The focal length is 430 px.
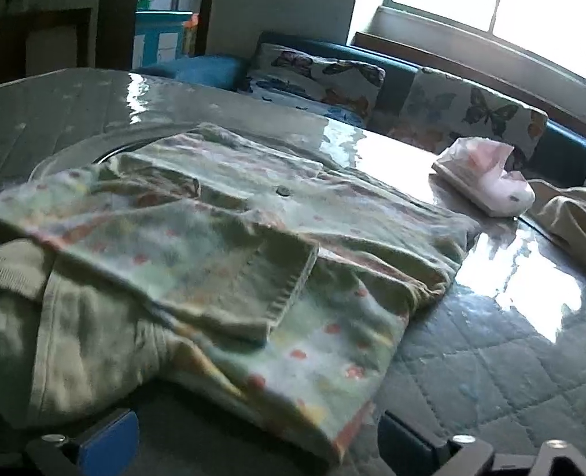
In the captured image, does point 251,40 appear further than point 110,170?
Yes

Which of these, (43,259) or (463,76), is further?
(463,76)

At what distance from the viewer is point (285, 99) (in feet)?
5.96

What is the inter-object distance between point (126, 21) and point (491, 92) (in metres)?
2.31

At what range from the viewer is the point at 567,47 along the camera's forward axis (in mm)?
2133

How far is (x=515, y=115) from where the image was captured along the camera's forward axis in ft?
5.39

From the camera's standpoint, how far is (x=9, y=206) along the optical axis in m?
0.26

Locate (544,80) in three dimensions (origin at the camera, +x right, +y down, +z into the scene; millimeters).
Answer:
(1509, -1004, 2156)

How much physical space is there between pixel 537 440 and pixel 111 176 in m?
0.36

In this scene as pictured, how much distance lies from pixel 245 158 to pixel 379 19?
240.1cm

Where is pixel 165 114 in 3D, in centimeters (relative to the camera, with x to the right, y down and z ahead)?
(-17.1, -17.5, 56.2)

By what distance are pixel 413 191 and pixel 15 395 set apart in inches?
17.04

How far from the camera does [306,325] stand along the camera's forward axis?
0.23 m

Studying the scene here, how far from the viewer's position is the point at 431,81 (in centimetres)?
175.3

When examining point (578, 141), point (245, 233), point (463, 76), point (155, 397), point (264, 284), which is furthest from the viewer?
point (463, 76)

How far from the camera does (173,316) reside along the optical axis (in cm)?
20.4

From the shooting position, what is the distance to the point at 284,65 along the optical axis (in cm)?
189.9

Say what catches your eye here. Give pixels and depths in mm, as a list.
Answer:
- cardigan [212, 235]: 275 mm
- small folded pink-and-white garment [483, 177]: 474 mm
